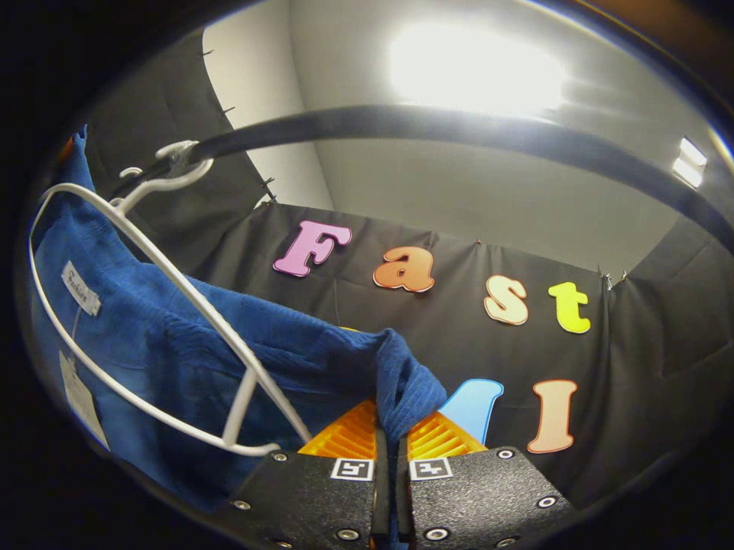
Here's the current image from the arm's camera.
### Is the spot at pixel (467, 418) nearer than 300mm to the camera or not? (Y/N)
N

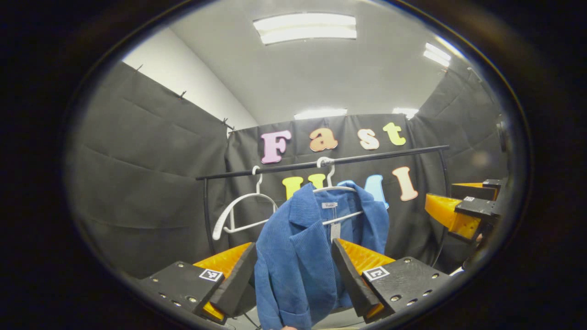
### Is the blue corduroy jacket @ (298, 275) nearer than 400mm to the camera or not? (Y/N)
Y

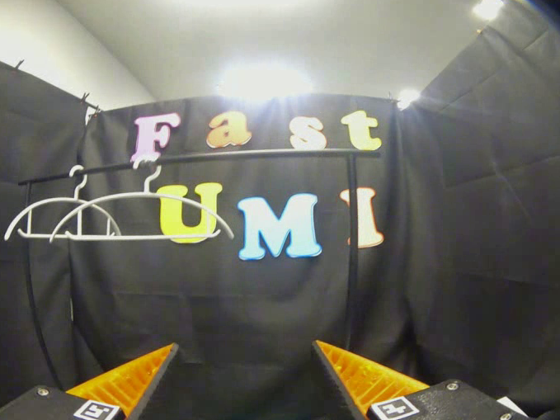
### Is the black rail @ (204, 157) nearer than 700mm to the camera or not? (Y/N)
Y

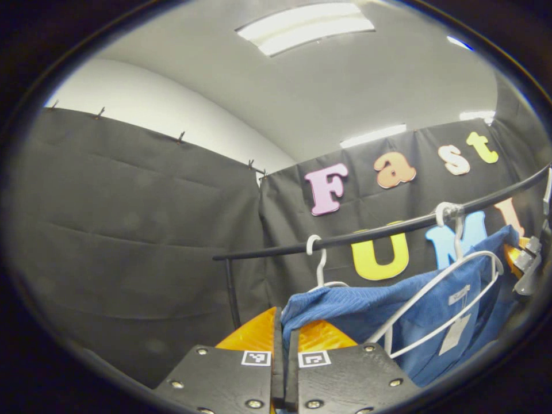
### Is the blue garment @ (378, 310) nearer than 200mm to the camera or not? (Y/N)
Y

